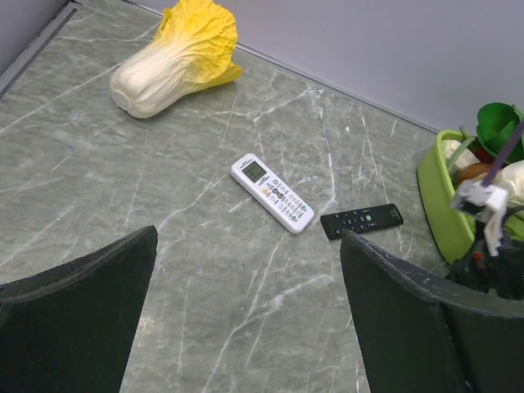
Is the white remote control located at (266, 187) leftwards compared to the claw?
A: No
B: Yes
A
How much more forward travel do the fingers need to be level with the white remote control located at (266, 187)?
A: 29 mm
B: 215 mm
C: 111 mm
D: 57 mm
B
